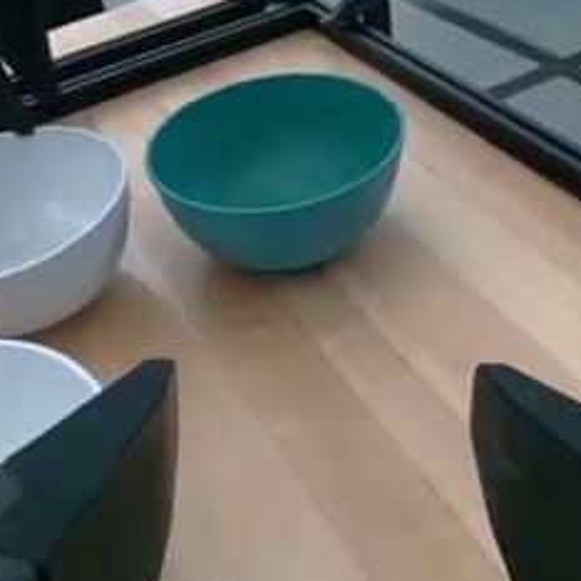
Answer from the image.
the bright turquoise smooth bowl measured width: 14.4 cm.
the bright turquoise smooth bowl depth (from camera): 53.5 cm.
